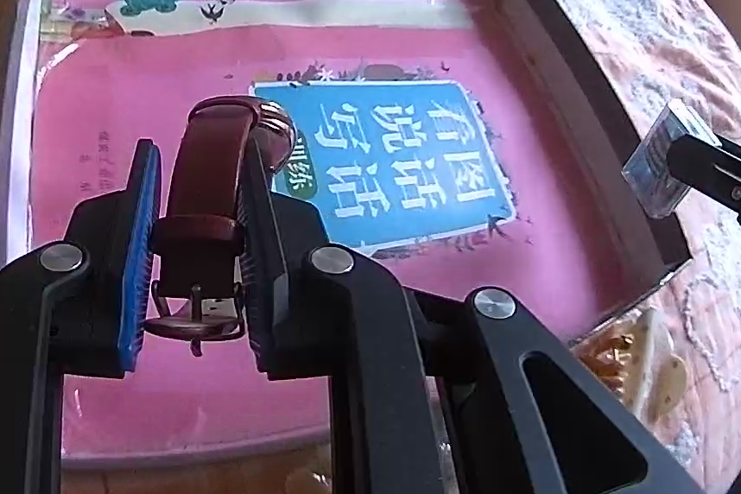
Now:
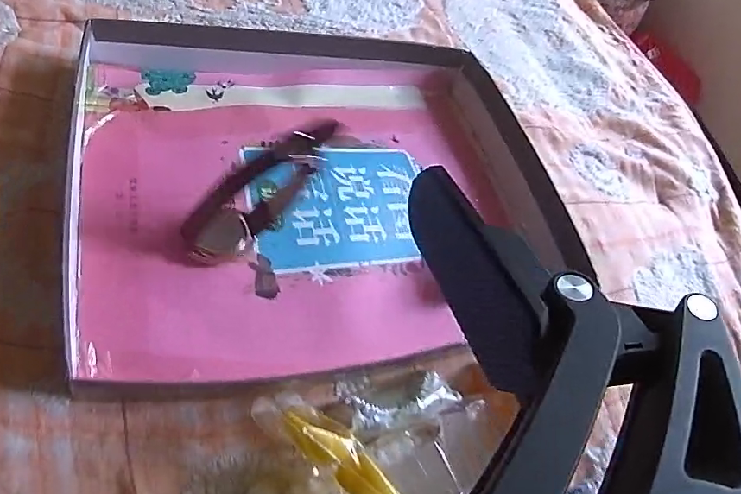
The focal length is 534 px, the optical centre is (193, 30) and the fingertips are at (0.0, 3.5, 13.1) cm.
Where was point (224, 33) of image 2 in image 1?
out of view
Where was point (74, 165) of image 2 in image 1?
[18, 115]
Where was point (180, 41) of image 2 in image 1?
out of view
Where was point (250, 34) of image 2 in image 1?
out of view
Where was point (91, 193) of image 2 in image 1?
[46, 156]
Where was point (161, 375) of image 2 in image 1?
[152, 429]
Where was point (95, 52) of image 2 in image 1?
out of view
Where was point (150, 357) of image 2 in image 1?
[135, 396]
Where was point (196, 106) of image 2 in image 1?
[188, 29]
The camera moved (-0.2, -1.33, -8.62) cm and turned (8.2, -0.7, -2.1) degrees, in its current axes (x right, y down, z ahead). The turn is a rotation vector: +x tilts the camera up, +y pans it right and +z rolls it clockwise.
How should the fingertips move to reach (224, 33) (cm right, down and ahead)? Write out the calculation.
Match in image 1: out of view, so can't triangulate
Depth ~ 36.0 cm
Right of the camera = (x - centre x) * depth / focal length = (224 - 193) * 36.0 / 534 = 2.1 cm
Down from the camera = (y - centre y) * depth / focal length = (33 - 30) * 36.0 / 534 = 0.2 cm
Offset = (right, down, depth) - fingertips = (2.1, 0.2, 36.0) - (0.0, 3.5, 13.1) = (2.1, -3.3, 22.9) cm
Would the fingertips close on that exact spot? no
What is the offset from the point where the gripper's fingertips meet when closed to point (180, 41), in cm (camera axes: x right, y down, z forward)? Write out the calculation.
Match in image 1: out of view, so can't triangulate
Depth ~ 35.7 cm
Right of the camera = (x - centre x) * depth / focal length = (180 - 193) * 35.7 / 534 = -0.9 cm
Down from the camera = (y - centre y) * depth / focal length = (41 - 30) * 35.7 / 534 = 0.7 cm
Offset = (right, down, depth) - fingertips = (-0.9, 0.7, 35.7) - (0.0, 3.5, 13.1) = (-0.9, -2.8, 22.6) cm
Would the fingertips close on that exact spot? no
